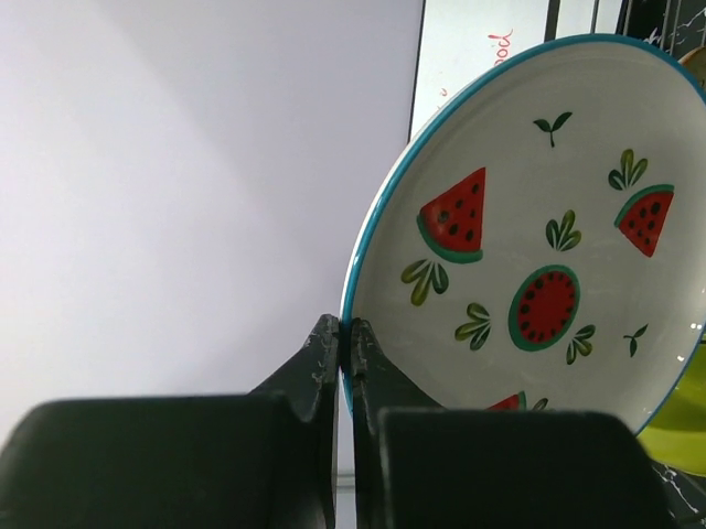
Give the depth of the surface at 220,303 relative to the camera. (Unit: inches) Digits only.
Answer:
28.5
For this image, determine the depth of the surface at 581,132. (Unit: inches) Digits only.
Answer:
5.5
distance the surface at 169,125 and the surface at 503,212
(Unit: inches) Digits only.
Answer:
25.0
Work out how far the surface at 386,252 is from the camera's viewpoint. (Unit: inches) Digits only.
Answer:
5.1
